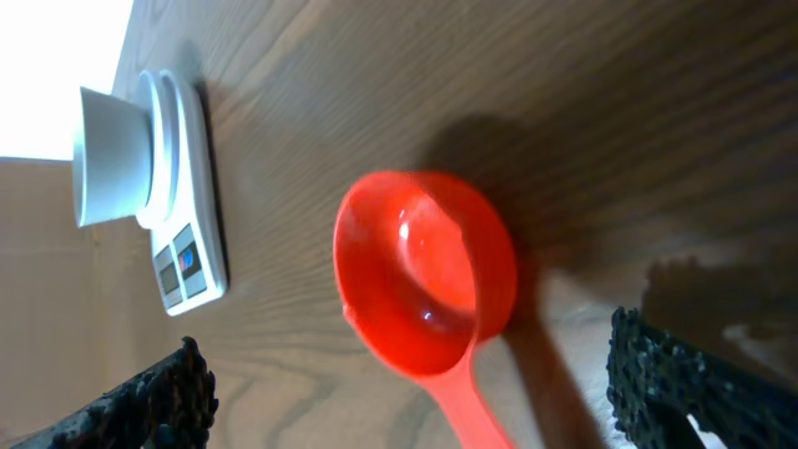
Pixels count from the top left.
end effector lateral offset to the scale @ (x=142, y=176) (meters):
0.208 left
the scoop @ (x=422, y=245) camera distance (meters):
0.149
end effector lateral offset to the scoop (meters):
0.010 right
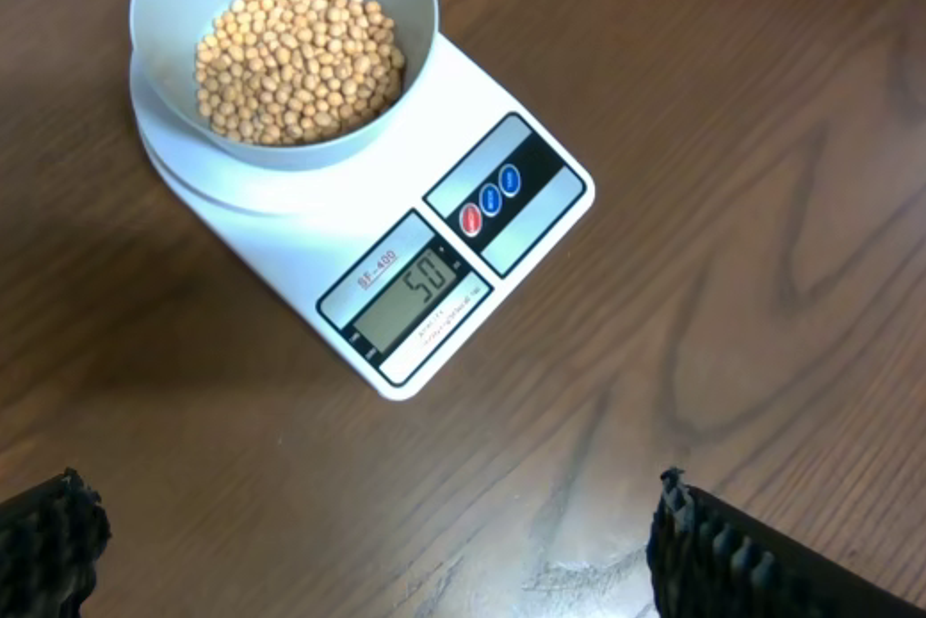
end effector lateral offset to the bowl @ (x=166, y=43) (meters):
0.088 left
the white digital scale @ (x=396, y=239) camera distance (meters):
0.272
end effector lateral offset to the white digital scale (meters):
0.007 right
